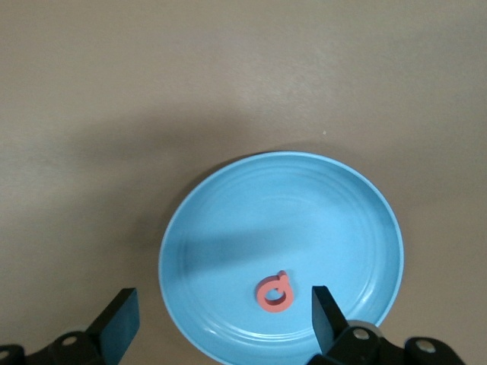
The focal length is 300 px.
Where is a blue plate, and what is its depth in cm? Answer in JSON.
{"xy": [304, 205], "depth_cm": 24.3}
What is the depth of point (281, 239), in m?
0.250
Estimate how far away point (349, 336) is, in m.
0.103
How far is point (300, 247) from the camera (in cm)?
25.3
